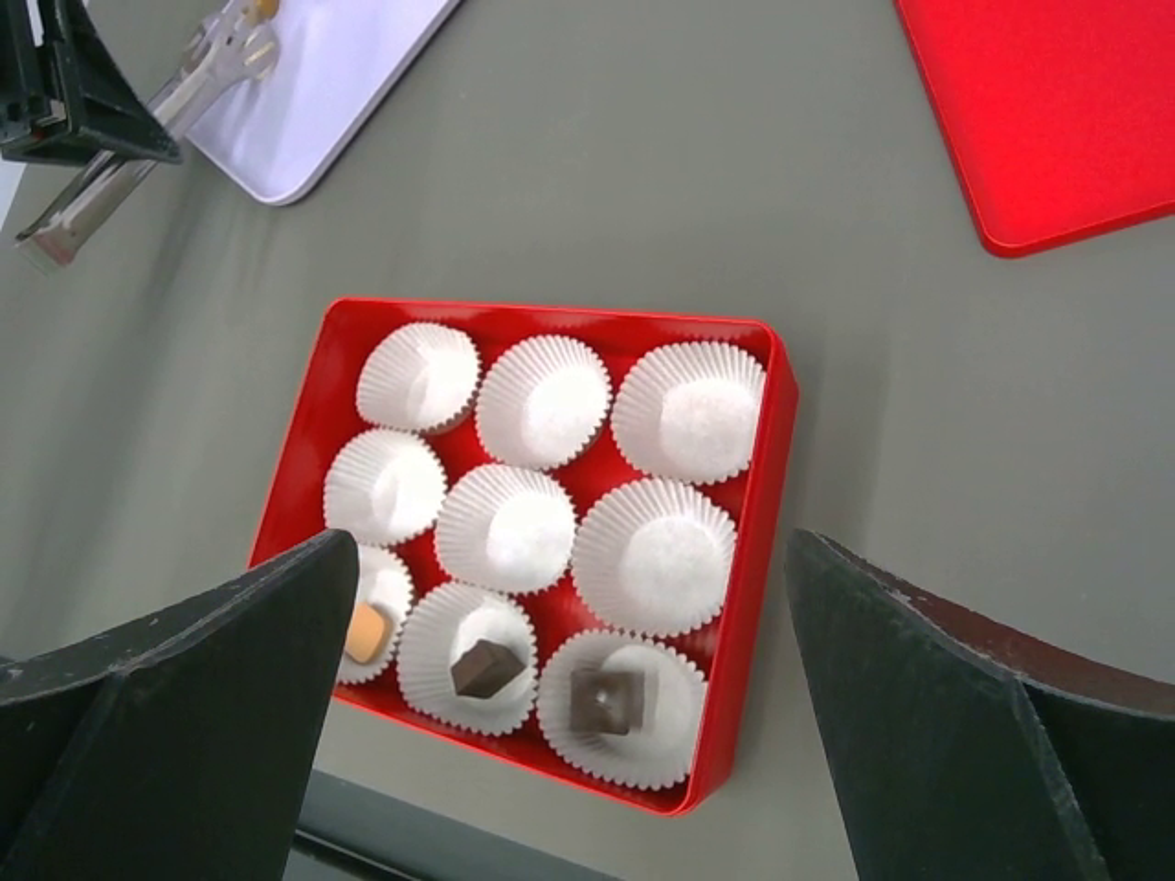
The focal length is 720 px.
Which edge of the photo, left or right, is the tray at column 276, row 133 farther from?

right

Drag the red box at column 324, row 423 horizontally toward the nearest side edge of the frame. Which of its sides is at the front, right or left?

left

